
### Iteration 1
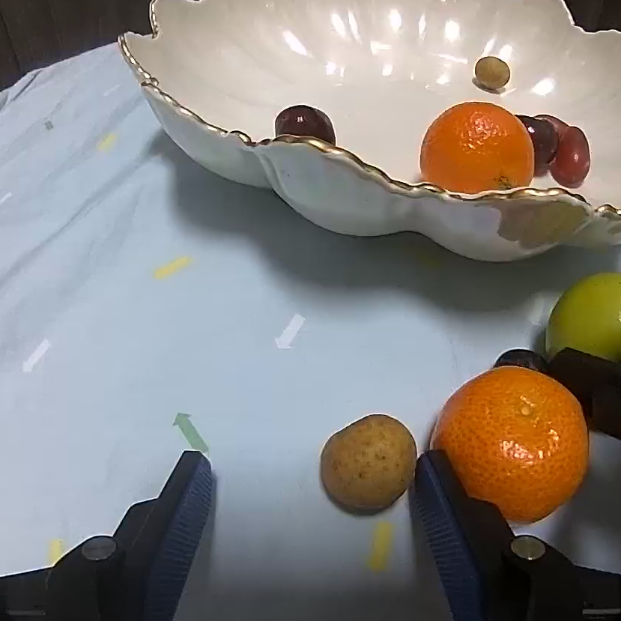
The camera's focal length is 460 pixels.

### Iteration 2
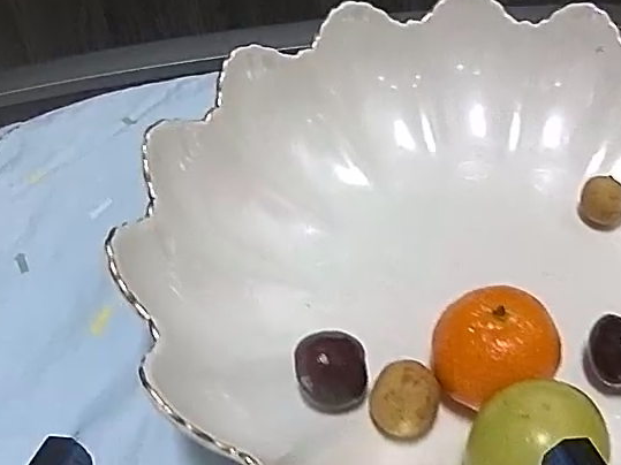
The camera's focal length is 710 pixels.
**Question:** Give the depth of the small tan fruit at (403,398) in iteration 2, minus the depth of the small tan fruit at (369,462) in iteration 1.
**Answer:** 129 mm.

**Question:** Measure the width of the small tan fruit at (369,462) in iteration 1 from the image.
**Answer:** Around 28 mm.

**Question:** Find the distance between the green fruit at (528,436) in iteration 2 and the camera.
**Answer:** Around 202 mm.

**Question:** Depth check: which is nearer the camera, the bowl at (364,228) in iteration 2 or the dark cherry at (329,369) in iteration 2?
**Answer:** The dark cherry.

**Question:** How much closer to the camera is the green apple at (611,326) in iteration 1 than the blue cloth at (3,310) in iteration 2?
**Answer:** 196 mm.

